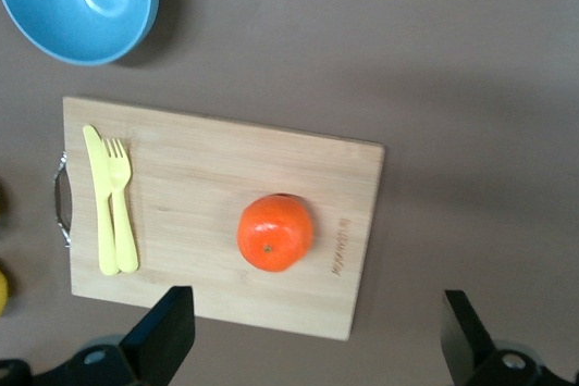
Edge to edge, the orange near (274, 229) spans 7.3cm.
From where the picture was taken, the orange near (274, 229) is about 39.6cm away.
